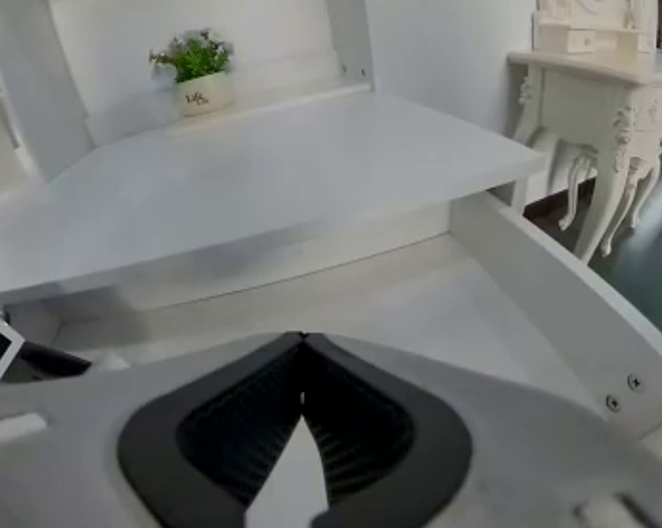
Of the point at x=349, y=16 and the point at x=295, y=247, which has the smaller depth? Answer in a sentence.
The point at x=295, y=247 is nearer the lens.

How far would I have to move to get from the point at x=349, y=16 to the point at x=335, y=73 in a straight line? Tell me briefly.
Approximately 18.1 centimeters.

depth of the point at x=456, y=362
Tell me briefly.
Maybe 23.9 centimeters.

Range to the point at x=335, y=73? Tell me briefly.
About 61.5 centimeters from the camera.

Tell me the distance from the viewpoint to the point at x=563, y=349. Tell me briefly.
Maybe 21.3 centimeters.

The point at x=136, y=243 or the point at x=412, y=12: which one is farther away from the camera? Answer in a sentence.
The point at x=412, y=12 is further away.

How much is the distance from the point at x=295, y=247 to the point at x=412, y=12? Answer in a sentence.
I get 73.5 centimeters.

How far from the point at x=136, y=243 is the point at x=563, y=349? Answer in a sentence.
It comes to 36.1 centimeters.

